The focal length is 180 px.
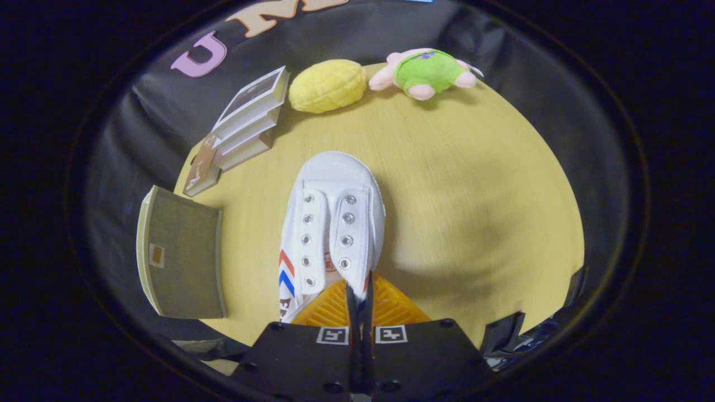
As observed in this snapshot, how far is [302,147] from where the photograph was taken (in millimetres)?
313

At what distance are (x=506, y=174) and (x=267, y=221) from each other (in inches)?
15.16

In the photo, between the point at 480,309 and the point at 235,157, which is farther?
the point at 235,157

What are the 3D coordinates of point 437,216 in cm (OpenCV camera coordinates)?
(9.4, 1.2, 21.5)

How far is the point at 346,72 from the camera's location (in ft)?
0.81

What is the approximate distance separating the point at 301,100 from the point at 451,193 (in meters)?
0.32

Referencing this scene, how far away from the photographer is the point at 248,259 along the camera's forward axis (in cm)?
26.5

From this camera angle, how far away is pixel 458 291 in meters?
0.18

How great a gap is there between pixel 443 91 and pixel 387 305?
1.372 ft

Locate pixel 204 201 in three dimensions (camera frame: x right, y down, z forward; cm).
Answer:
(-42.1, -2.0, 35.7)

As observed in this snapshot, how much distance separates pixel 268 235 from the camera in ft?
0.89

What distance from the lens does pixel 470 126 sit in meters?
0.24

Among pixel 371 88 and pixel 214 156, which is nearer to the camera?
pixel 371 88

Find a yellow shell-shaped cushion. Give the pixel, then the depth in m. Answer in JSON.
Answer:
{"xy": [327, 85], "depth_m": 0.254}

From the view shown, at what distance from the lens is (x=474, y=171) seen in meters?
0.22

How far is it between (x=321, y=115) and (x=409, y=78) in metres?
0.20

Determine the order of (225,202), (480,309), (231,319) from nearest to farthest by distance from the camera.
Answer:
(480,309), (231,319), (225,202)

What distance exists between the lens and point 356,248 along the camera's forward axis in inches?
4.99

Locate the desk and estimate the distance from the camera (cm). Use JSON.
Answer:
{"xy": [475, 184], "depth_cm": 21.3}
